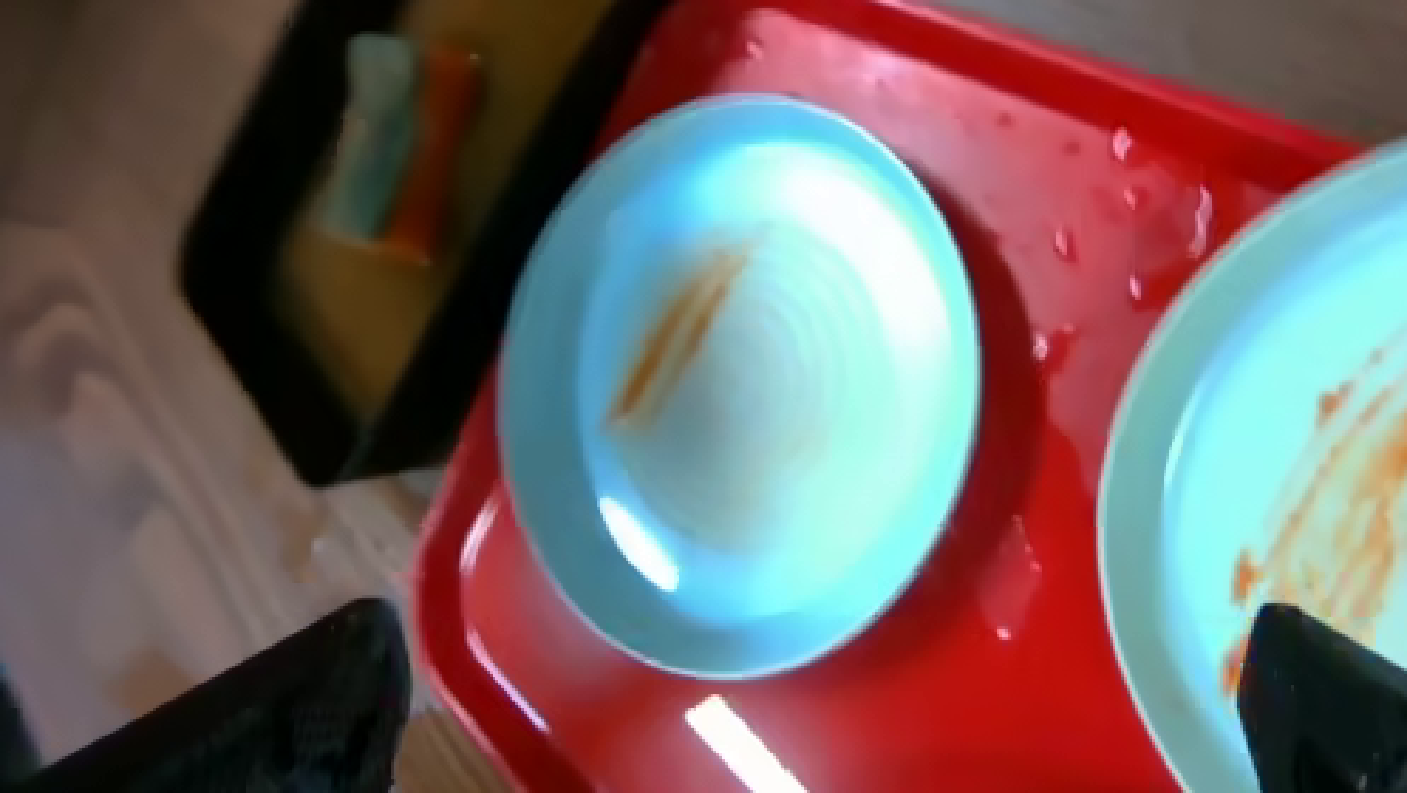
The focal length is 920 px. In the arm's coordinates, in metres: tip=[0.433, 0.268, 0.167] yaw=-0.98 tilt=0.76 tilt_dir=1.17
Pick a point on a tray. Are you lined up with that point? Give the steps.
Tray: pixel (1060, 627)
Spot straight below the gripper: (1110, 551)
Error right in the picture ≈ -0.019 m
Error up in the picture ≈ -0.022 m
Picture right, in the arm's axes = (cos(yaw), sin(yaw)) = (cos(-0.98), sin(-0.98)) = (0.557, -0.830)
Picture up, in the arm's axes = (-sin(yaw), cos(yaw)) = (0.830, 0.557)
Move = error right × picture right + error up × picture up = -0.019 × (0.557, -0.830) + (-0.022) × (0.830, 0.557) = (-0.029, 0.004) m
Goal = tip + move = (0.433, 0.268) + (-0.029, 0.004) = (0.404, 0.272) m
Length of the move = √((-0.029)² + 0.004²) = 0.029 m
Lined up (within 0.02 m)? 0.029 ≥ 0.02, so no
